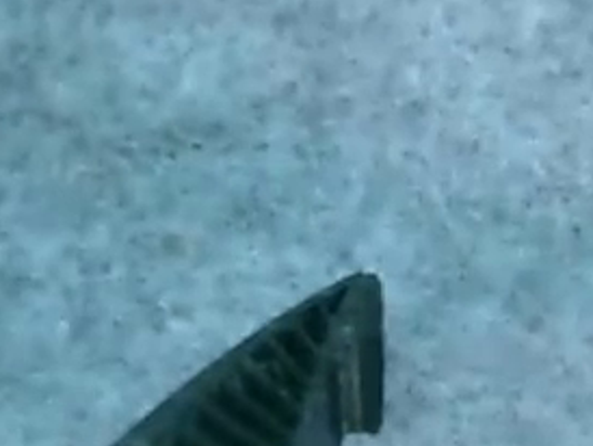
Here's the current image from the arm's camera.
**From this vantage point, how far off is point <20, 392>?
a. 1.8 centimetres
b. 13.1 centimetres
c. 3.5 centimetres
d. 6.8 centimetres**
b

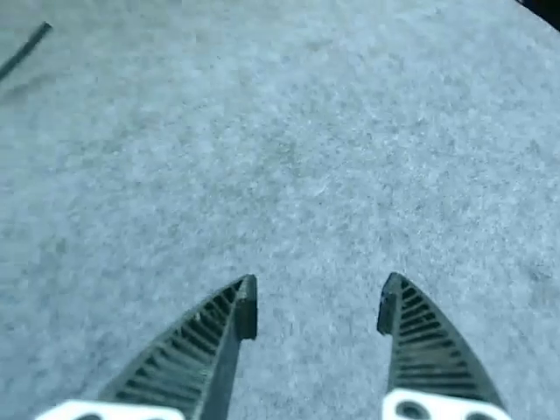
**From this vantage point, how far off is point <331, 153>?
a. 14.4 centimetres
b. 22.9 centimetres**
b

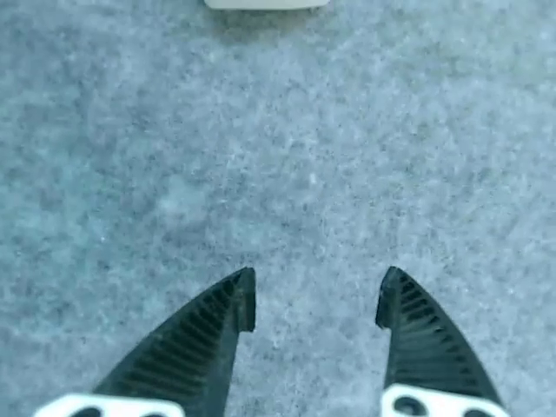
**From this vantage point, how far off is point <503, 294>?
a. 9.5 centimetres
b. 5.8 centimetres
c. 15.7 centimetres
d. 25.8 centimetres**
c

